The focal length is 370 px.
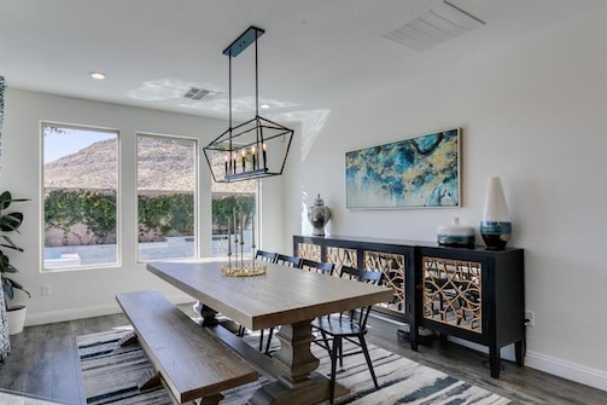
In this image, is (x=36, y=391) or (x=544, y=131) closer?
(x=36, y=391)

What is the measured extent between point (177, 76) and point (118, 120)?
1383 mm

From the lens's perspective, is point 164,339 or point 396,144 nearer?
point 164,339

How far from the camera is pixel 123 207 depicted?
460 centimetres

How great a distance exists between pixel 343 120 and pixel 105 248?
11.4 feet

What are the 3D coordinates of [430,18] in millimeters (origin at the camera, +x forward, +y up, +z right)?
(2840, 1337, 913)

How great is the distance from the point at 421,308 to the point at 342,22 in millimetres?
2487

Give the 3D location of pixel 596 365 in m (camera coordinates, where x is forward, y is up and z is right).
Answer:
(2.83, -1.17, 2.09)

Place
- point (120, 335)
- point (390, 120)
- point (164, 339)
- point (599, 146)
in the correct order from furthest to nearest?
1. point (390, 120)
2. point (120, 335)
3. point (599, 146)
4. point (164, 339)

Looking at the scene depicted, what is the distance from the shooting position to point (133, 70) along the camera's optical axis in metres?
3.53

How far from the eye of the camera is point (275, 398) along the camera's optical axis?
225 centimetres

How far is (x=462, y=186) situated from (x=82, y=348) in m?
3.87

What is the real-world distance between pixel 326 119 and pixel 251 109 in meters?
1.05

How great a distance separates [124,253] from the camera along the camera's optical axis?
4.58m

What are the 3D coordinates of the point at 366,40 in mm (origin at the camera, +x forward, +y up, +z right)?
(3144, 1325, 504)

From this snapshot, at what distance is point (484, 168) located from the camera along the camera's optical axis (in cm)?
353

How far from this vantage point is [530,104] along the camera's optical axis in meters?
3.23

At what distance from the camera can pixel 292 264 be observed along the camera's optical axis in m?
3.74

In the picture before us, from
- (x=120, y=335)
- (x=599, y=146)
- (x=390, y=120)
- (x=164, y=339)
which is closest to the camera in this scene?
(x=164, y=339)

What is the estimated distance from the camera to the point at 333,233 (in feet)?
16.6

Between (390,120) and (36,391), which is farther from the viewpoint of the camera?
(390,120)

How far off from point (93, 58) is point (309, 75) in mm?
2040

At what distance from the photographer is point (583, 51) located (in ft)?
9.68
